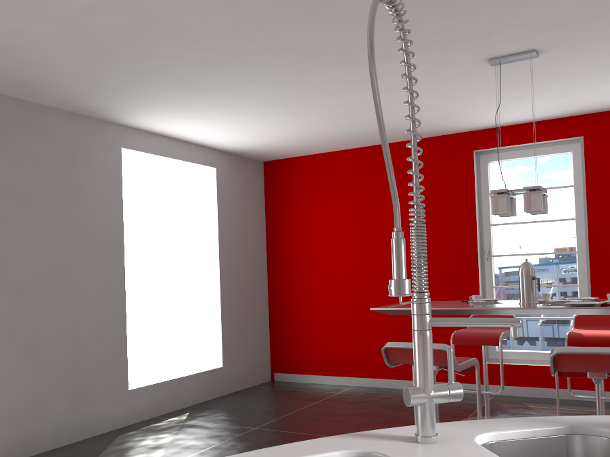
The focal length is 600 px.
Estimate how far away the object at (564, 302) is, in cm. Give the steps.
Opposite edges: (541, 301), (582, 301)
True size ≈ 25.3 cm
Apparent size = 582 - 541 = 41 px
Depth = focal length × true size / apparent size = 600 × 25.3 / 41 = 370.2 cm
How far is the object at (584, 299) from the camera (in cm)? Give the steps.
Opposite edges: (563, 299), (600, 299)
True size ≈ 24.1 cm
Apparent size = 600 - 563 = 37 px
Depth = focal length × true size / apparent size = 600 × 24.1 / 37 = 390.8 cm
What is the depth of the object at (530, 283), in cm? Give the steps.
Opposite edges: (526, 259), (528, 306)
True size ≈ 30.1 cm
Apparent size = √((528 - 526)² + (306 - 259)²) = 47 px
Depth = focal length × true size / apparent size = 600 × 30.1 / 47 = 384.3 cm
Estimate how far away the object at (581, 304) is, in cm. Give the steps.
Opposite edges: (564, 303), (602, 303)
True size ≈ 21.8 cm
Apparent size = 602 - 564 = 38 px
Depth = focal length × true size / apparent size = 600 × 21.8 / 38 = 344.2 cm
